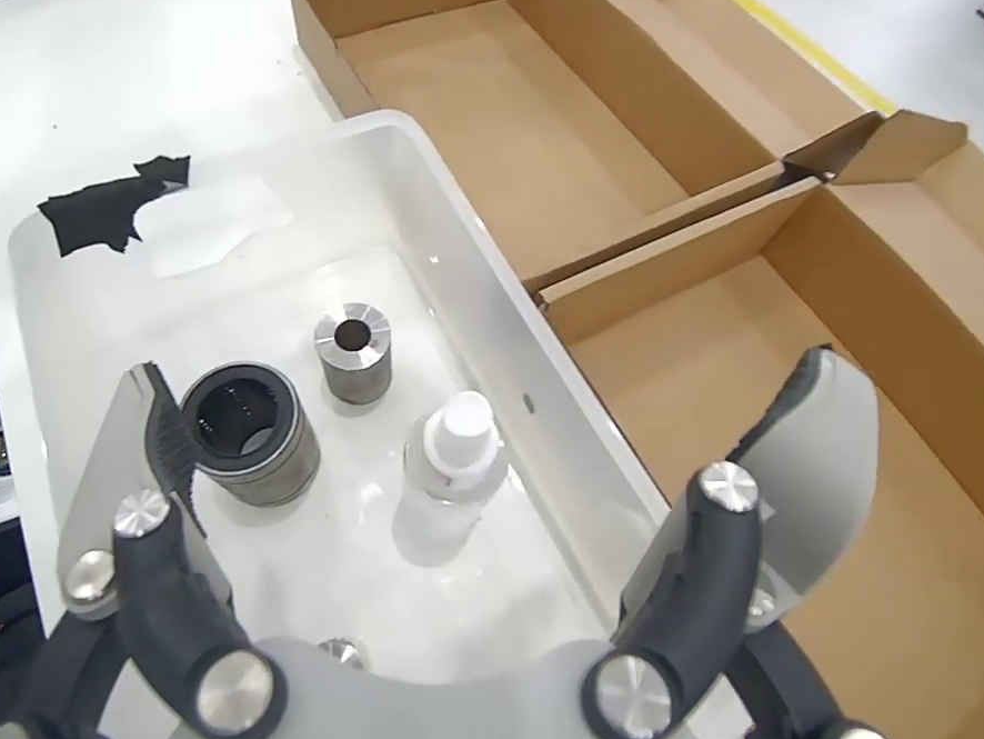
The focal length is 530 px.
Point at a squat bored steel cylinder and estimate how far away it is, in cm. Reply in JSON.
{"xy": [354, 356], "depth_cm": 26.2}
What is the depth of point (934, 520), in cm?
29.2
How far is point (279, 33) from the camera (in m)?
0.453
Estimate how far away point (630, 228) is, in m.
0.293
